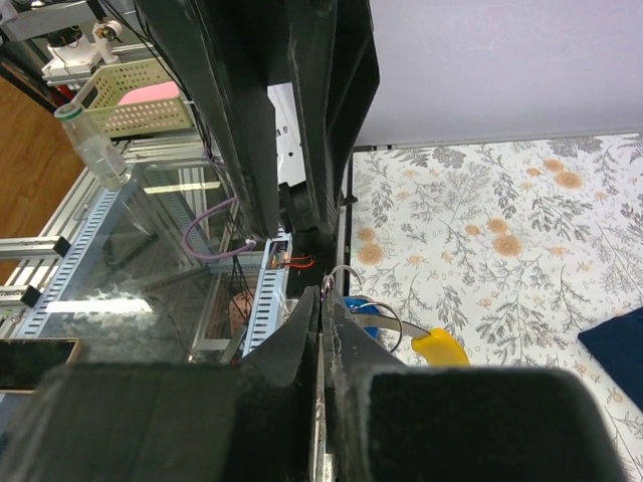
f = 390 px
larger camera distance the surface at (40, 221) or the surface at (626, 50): the surface at (40, 221)
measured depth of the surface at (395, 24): 647 millimetres
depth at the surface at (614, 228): 569 millimetres
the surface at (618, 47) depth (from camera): 648 millimetres
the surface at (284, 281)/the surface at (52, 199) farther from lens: the surface at (52, 199)
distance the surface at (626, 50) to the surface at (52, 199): 2280 millimetres
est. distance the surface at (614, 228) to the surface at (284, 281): 491 millimetres
